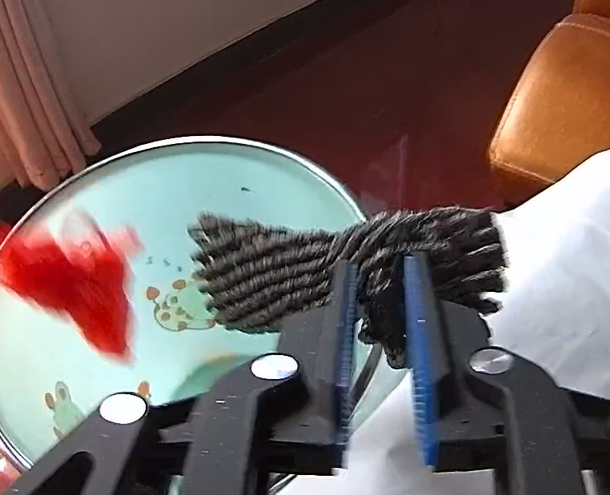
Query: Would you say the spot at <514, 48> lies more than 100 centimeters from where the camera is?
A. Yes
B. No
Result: A
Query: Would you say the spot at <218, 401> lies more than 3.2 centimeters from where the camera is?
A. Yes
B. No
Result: A
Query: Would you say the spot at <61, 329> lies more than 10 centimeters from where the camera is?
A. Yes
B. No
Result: A
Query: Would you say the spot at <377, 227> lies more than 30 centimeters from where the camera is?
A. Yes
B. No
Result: B
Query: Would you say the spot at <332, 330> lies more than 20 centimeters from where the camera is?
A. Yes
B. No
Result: B
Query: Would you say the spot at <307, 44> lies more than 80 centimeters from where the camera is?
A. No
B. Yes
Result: B
